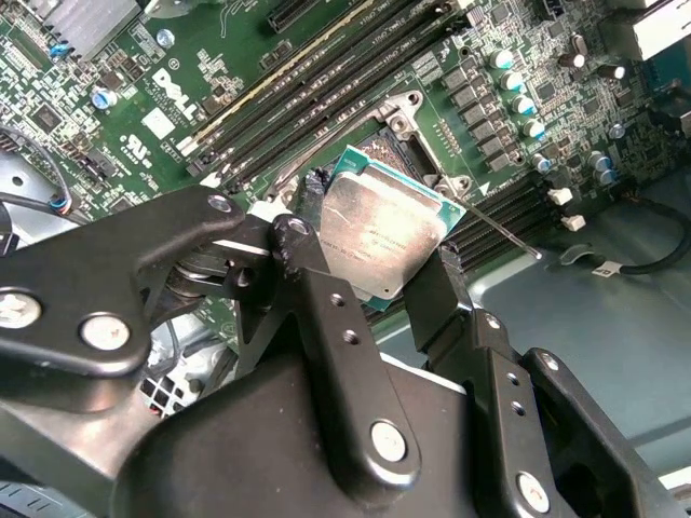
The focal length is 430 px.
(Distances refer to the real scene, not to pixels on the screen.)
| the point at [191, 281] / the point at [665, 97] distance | 243 mm. |
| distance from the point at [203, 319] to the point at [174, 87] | 148 mm. |
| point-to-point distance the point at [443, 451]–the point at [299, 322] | 36 mm. |
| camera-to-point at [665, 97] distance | 214 mm. |
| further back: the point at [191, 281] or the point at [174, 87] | The point at [174, 87]. |
